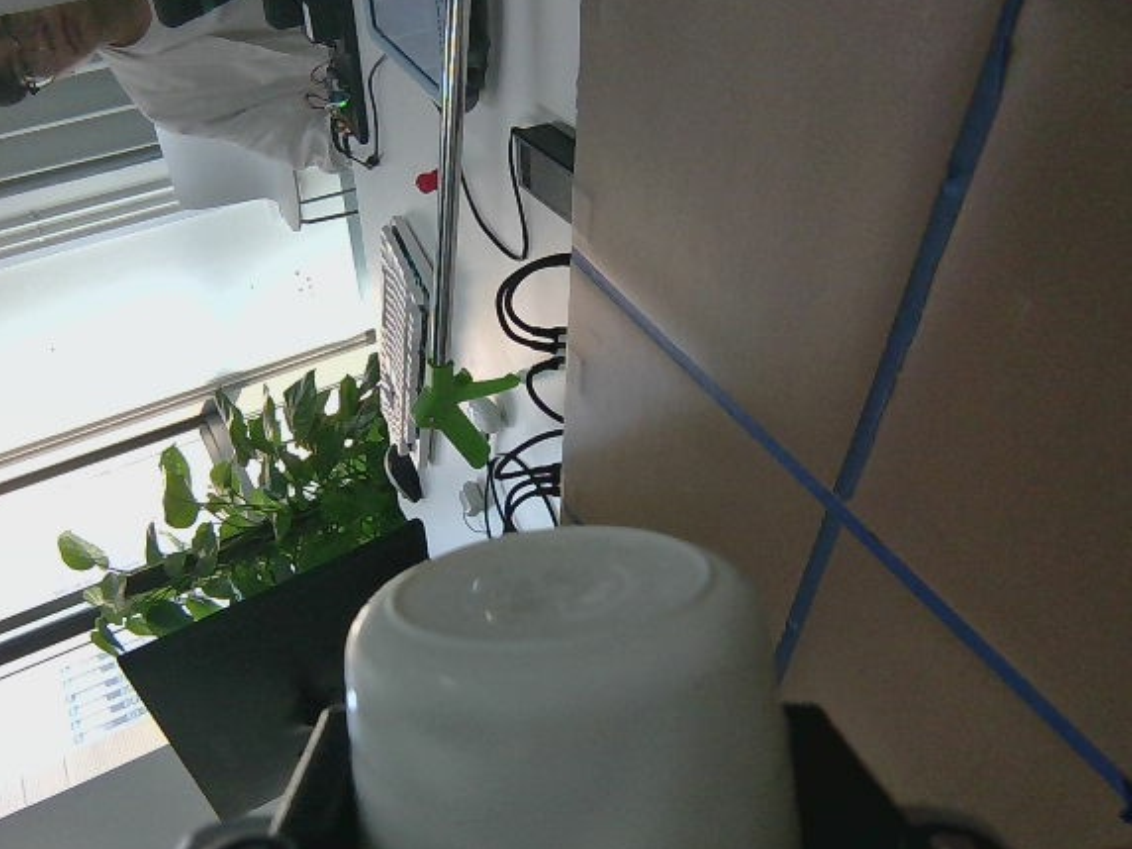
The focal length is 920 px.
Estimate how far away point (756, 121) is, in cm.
38.8
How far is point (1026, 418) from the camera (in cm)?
31.9
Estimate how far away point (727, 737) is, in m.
0.111
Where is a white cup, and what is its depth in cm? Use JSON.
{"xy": [566, 723], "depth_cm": 10.4}
